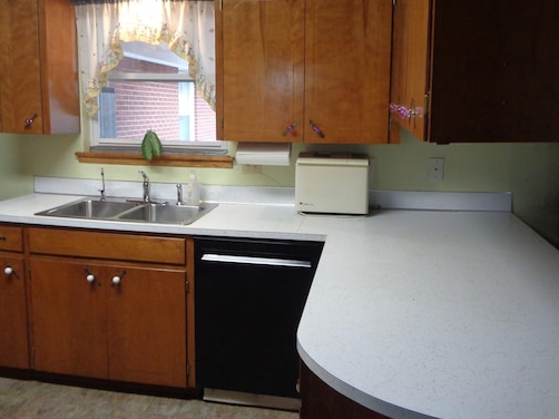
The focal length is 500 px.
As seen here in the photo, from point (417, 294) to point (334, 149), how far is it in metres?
1.35

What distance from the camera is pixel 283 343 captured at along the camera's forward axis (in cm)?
226

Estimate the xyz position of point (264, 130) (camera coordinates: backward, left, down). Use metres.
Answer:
(-2.43, 0.07, -0.38)

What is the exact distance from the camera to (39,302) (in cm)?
248

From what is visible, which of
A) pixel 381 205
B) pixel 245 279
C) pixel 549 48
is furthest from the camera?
pixel 381 205

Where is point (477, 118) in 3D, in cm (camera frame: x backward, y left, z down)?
(-122, -48, -22)

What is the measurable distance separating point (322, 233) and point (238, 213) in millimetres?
564

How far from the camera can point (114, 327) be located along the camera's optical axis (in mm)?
2422

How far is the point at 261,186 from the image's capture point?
276 centimetres

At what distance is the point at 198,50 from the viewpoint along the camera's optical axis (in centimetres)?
266

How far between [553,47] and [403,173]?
4.82ft

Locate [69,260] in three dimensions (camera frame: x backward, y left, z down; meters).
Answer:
(-2.41, 1.00, 0.24)

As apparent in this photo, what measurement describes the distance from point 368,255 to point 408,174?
37.8 inches

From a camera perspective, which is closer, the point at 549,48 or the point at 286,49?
the point at 549,48

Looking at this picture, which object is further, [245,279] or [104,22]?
[104,22]

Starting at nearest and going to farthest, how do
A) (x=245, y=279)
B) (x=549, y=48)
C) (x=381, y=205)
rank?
1. (x=549, y=48)
2. (x=245, y=279)
3. (x=381, y=205)

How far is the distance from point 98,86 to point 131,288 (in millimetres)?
1208

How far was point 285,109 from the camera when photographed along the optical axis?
2398mm

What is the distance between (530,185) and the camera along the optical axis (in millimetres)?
2521

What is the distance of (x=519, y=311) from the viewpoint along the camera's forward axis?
1318mm

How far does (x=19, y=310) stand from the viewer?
2.52 metres

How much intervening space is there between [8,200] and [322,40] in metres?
1.96

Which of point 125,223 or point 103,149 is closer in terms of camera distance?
point 125,223
